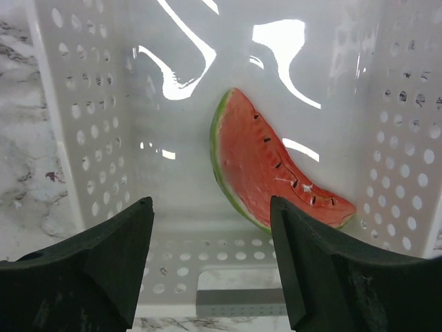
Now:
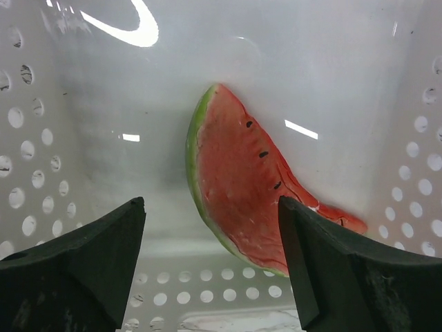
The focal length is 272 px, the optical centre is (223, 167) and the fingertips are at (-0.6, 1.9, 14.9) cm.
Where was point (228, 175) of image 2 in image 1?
[240, 152]
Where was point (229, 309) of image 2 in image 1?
[240, 265]
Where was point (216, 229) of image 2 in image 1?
[231, 192]
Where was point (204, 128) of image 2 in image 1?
[224, 116]
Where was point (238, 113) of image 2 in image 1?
[248, 109]
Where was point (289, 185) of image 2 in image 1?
[287, 165]
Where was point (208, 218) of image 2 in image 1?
[225, 182]
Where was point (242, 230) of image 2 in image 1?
[251, 195]
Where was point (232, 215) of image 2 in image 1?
[243, 183]
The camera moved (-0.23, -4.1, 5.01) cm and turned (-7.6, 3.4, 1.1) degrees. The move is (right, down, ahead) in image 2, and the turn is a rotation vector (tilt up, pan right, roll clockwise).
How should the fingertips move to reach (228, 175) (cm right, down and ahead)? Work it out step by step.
Match in image 1: (240, 152)
Lens distortion: small
With the camera's turn undone = (240, 152) rotated by (7.6, -3.4, -1.1) degrees = (223, 115)
Disparity in y = 115 − 175 = -60 px
Pixels from centre = 115 − 167 = -52 px
Depth = (focal length × move down − pixels from centre × move ahead) / disparity = (272 × (-4.1) − (-52) × 5.01) / (-60) = (-1115.2 − (-260.52)) / (-60) = -854.68 / (-60) = 14.2 cm
Right of the camera = (x − centre x) × depth / focal length = (228 − 223) × 14.2 / 272 = 0.3 cm
Down from the camera = (y − centre y) × depth / focal length = (175 − 167) × 14.2 / 272 = 0.4 cm
Offset = (right, down, depth) − fingertips = (0.3, 0.4, 14.2) − (-0.6, 1.9, 14.9) = (0.9, -1.5, -0.7) cm
Would the fingertips close on that exact spot? maybe
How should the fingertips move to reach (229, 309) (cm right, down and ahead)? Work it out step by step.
Match in image 1: (240, 265)
Lens distortion: small
With the camera's turn undone = (240, 265) rotated by (7.6, -3.4, -1.1) degrees = (225, 226)
Disparity in y = 226 − 309 = -83 px
Pixels from centre = 226 − 167 = 59 px
Depth = (focal length × move down − pixels from centre × move ahead) / disparity = (272 × (-4.1) − 59 × 5.01) / (-83) = (-1115.2 − 295.59) / (-83) = -1410.79 / (-83) = 17.0 cm
Right of the camera = (x − centre x) × depth / focal length = (229 − 223) × 17.0 / 272 = 0.4 cm
Down from the camera = (y − centre y) × depth / focal length = (309 − 167) × 17.0 / 272 = 8.9 cm
Offset = (right, down, depth) − fingertips = (0.4, 8.9, 17.0) − (-0.6, 1.9, 14.9) = (1.0, 7.0, 2.1) cm
Would the fingertips close on that exact spot? no
